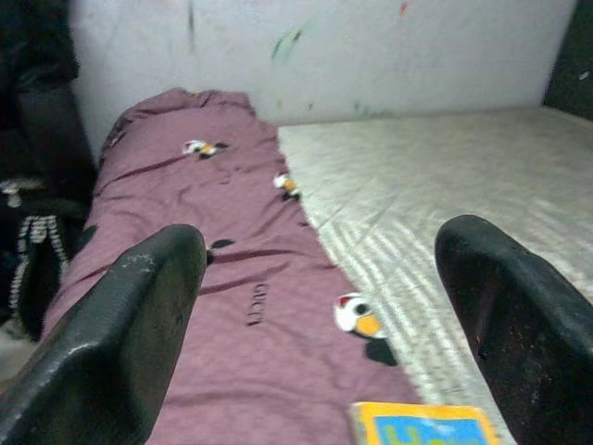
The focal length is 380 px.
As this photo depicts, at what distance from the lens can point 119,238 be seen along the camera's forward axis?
2.389 ft

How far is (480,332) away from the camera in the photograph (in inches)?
3.18

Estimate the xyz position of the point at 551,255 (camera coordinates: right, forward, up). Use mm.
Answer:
(484, 717, -65)

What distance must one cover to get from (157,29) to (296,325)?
1052 millimetres

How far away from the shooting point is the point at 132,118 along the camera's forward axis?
1.165 metres

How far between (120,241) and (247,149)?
47.8 cm

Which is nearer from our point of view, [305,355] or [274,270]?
[305,355]

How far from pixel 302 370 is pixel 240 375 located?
0.257ft

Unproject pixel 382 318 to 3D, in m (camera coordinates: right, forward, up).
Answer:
(0.130, 0.586, -0.151)

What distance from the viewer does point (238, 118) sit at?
1187 mm

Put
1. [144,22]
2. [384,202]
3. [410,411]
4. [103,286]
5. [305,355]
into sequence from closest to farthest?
[103,286] < [410,411] < [305,355] < [384,202] < [144,22]

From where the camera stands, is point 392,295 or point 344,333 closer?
point 344,333

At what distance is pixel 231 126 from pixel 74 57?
1.432 ft

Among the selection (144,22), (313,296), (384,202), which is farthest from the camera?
(144,22)

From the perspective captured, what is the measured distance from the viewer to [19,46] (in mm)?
807

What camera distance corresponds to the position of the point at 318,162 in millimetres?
1096

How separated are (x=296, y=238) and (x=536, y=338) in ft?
2.097

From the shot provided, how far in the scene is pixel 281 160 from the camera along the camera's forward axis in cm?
105.3

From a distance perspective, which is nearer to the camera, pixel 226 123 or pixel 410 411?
pixel 410 411

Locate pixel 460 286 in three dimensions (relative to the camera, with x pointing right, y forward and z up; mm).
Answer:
(38, 89, -15)

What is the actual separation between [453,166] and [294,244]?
2.065 ft

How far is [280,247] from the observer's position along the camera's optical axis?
68.5cm

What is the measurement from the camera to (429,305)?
608mm
